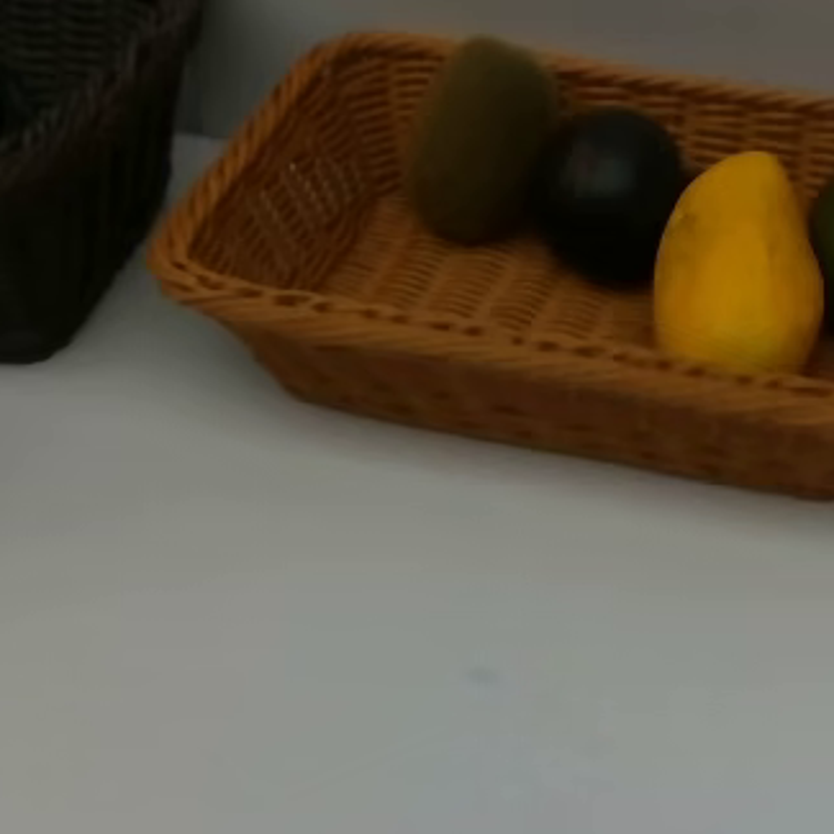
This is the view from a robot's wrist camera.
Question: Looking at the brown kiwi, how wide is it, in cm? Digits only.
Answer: 5.5

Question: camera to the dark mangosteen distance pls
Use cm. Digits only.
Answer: 60.4

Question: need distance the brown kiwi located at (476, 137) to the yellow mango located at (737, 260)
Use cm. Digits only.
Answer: 13.3

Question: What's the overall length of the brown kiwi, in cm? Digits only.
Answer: 8.0

